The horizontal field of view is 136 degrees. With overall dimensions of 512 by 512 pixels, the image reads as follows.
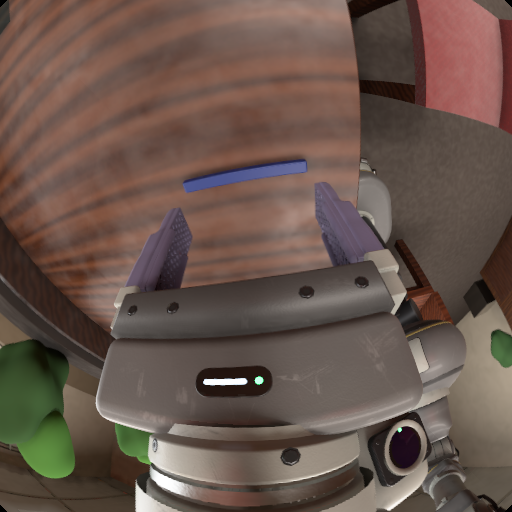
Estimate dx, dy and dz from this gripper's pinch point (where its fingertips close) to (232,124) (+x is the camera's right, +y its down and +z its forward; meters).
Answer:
(-0.019, -0.101, 0.039)

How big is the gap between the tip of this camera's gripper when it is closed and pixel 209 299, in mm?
96

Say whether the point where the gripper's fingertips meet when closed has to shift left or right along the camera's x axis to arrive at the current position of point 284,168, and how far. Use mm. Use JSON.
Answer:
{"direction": "right", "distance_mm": 35}

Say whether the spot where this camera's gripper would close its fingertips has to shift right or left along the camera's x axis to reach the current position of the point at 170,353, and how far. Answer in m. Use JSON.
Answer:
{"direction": "left", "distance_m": 0.019}

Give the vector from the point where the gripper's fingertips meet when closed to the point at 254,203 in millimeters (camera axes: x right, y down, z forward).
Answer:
(3, -32, 107)

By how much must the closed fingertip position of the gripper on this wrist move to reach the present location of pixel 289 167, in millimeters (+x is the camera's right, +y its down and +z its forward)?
(41, -62, 64)

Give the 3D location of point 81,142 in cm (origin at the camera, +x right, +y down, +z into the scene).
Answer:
(-21.6, -14.0, 17.7)

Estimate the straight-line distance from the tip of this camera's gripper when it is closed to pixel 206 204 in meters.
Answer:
0.124

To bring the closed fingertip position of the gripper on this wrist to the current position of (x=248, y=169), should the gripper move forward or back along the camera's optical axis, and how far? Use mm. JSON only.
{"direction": "forward", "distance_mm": 66}

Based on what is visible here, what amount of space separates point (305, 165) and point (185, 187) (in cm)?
13.5

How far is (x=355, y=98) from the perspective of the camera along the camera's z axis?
0.163m

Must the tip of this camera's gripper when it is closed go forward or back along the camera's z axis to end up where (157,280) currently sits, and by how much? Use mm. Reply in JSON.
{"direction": "back", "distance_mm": 52}

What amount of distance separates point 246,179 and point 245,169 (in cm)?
1.2

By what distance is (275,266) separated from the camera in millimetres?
336

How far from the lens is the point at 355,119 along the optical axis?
180 millimetres

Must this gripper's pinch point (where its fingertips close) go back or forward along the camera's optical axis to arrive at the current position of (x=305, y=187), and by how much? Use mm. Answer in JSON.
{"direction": "forward", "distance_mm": 92}

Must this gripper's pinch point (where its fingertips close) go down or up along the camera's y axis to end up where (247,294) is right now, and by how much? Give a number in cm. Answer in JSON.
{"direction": "down", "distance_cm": 4.4}

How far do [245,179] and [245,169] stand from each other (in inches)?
0.45

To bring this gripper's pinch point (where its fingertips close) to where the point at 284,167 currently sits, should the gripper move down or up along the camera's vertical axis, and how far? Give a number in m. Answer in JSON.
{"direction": "up", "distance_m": 0.062}

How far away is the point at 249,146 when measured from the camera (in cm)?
20.7
